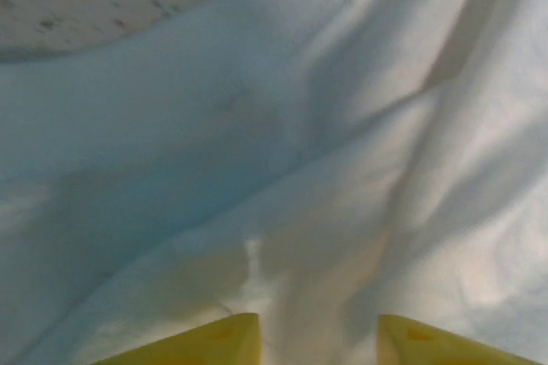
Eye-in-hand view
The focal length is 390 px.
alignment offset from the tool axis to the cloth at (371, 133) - Right 2 cm, up 4 cm
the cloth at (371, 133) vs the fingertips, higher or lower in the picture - Higher
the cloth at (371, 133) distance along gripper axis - 4 cm
